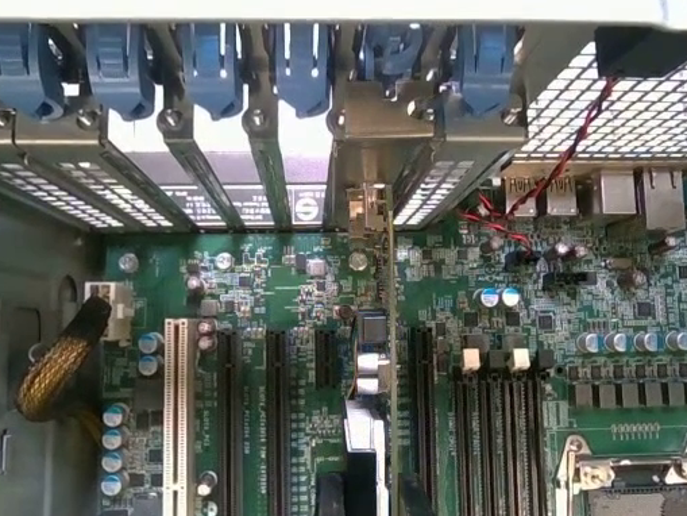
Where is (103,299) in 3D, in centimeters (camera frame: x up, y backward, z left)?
(-1.5, -19.0, 8.7)

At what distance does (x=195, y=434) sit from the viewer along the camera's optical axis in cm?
21.9

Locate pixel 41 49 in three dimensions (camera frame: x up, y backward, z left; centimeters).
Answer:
(4.4, -11.2, 6.4)

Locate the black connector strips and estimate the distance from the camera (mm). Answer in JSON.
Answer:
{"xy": [277, 400], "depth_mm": 224}

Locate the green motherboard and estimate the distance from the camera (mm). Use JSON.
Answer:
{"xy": [502, 346], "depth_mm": 234}

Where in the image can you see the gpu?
(367, 428)

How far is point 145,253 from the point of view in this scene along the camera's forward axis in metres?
0.231

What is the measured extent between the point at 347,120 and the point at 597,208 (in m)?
0.142

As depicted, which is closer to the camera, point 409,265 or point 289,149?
point 289,149

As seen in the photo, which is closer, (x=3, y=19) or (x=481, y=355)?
(x=3, y=19)

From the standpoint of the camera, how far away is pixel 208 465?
218mm

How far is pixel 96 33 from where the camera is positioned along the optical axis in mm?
110

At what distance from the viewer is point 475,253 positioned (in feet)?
0.791

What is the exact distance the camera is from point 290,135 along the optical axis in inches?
5.23

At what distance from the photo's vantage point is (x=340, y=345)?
23.0 centimetres

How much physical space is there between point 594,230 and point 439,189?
11.0 cm

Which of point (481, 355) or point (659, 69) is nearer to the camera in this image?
point (659, 69)

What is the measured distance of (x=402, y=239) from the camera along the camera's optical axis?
0.789 feet

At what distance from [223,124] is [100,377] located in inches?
5.70

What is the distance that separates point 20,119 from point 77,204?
0.062m
